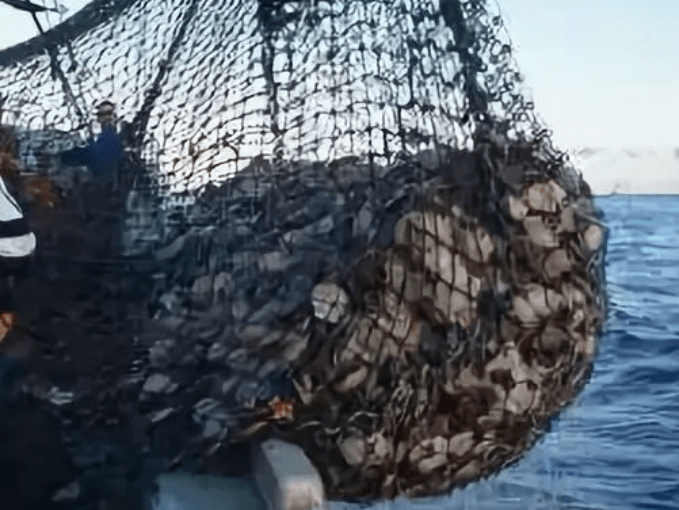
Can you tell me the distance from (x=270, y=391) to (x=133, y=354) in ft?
2.47

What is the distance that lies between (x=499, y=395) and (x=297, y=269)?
0.84 m

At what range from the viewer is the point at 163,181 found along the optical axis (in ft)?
18.3

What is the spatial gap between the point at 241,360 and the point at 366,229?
59cm

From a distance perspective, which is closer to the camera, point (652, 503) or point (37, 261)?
point (37, 261)

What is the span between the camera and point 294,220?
4.49m

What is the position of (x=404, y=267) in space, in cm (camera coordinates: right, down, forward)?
(20, 4, 360)

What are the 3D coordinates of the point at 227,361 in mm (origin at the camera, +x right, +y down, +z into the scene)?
(-376, 355, 3769)

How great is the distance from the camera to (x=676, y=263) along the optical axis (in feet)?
106

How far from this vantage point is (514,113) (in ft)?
12.3

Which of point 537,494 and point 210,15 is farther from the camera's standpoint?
point 537,494

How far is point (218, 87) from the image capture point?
15.1 feet

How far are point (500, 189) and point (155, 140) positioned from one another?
2.26 meters

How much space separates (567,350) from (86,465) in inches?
61.5

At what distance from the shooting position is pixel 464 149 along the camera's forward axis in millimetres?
3652

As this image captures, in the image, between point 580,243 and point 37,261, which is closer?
point 580,243

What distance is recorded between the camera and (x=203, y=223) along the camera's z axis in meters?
5.17

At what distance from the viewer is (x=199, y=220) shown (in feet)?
17.3

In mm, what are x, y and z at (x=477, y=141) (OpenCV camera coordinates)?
(436, -361, 3637)

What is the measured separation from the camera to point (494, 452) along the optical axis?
12.6 feet

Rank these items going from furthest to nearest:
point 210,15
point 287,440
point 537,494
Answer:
point 537,494
point 210,15
point 287,440

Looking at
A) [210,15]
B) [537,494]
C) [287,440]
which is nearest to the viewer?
[287,440]

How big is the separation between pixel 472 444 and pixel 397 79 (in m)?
1.23
